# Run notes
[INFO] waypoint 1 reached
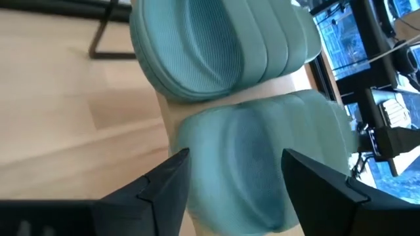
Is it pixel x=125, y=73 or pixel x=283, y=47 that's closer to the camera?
Pixel x=283, y=47, by the look of it.
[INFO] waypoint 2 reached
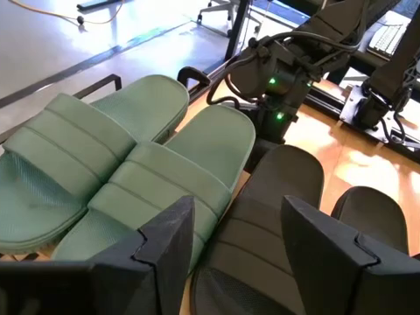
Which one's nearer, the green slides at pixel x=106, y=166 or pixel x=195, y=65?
The green slides at pixel x=106, y=166 sits closer.
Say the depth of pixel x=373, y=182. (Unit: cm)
That's 58.5 cm.
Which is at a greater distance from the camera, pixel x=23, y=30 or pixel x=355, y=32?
That's pixel x=23, y=30.
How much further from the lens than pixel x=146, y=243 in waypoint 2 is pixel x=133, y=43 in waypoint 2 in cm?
The gap is 223.9 cm.
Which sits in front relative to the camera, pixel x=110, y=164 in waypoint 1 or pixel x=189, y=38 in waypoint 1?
Pixel x=189, y=38 in waypoint 1 is closest.
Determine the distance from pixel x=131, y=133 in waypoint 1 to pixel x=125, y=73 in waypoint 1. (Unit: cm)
Just about 8.3 cm.
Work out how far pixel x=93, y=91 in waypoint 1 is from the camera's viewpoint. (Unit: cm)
26.0 cm or so.
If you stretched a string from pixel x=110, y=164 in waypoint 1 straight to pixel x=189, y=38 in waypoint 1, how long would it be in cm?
roughly 18.9 cm
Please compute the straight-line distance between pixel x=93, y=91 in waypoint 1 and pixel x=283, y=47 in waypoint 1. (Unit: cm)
About 22.4 cm apart.
